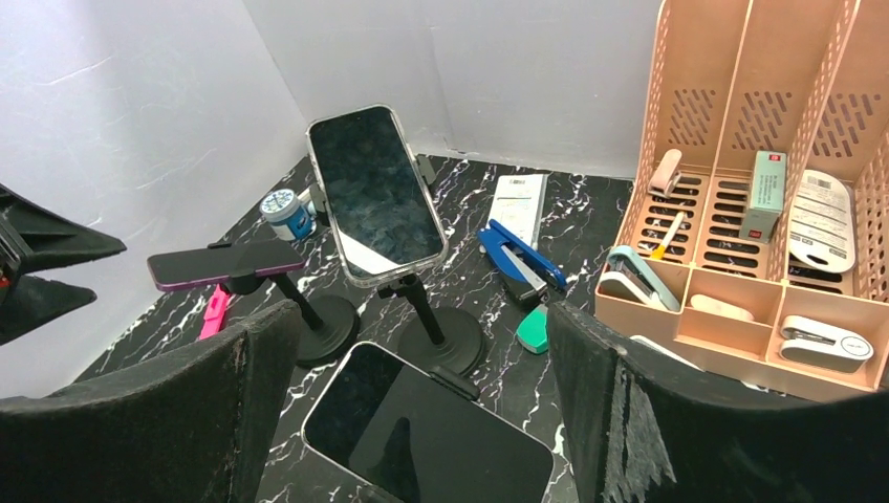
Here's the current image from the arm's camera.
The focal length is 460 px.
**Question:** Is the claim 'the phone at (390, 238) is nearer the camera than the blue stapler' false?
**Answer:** no

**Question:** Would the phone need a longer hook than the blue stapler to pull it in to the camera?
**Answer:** no

